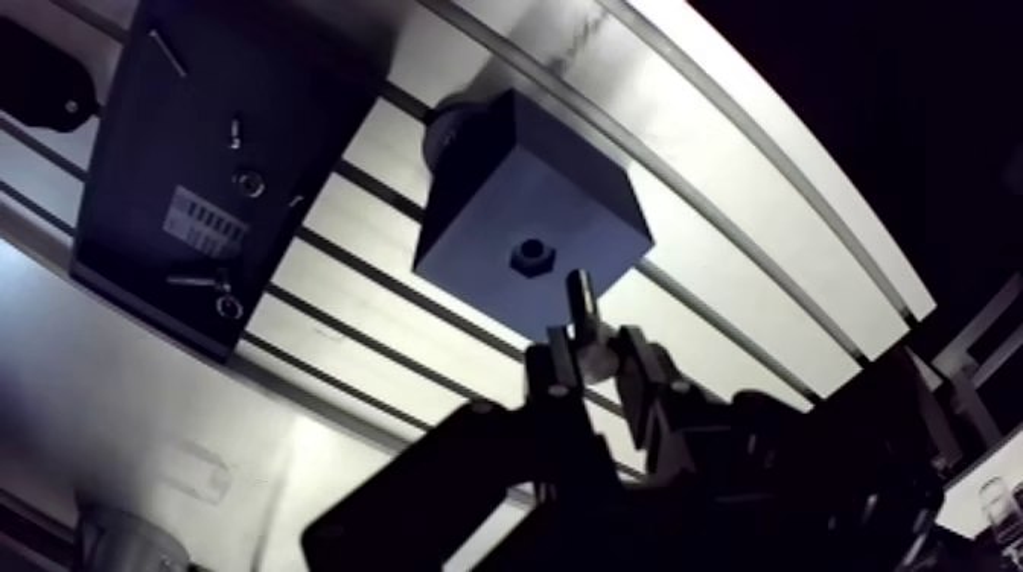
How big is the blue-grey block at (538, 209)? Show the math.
True span ≈ 9.4 cm
Edges: (471, 304), (587, 142)
Span in the image = √((587 − 471)² + (304 − 142)²) = 199 px
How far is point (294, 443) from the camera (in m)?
0.424
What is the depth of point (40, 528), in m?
0.576
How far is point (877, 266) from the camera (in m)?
0.334
